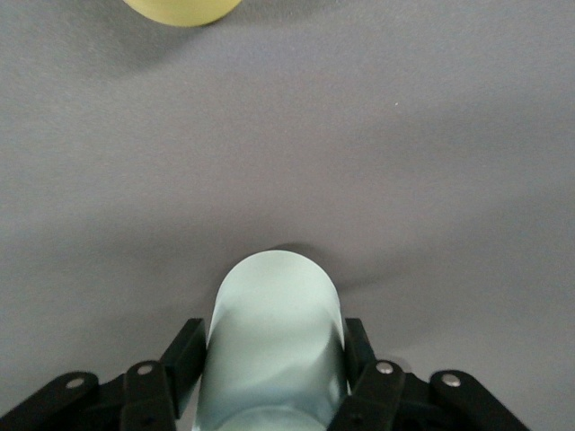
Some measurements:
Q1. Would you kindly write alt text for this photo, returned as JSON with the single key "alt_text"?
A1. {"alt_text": "A pale green, cup-like object between two black gripper fingers over a plain grey surface, with part of a yellow object at the top edge."}

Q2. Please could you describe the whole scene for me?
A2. A pale, slightly green cylindrical object that looks like a cup sits between two black gripper fingers at the bottom of the view. The surface behind it is plain grey with soft shadows. Part of a rounded yellow object shows at the top edge.

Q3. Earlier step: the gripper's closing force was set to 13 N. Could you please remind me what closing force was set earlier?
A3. 13 N

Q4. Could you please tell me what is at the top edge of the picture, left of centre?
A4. It is the rounded end of a yellow object, most of which is out of view.

Q5. What is the distance between the camera and the spot at column 214, row 283 in centimetres?
A5. 20.4

Q6. Camera-to-pale green cup at column 274, row 341 range in centimetres?
A6. 13.5

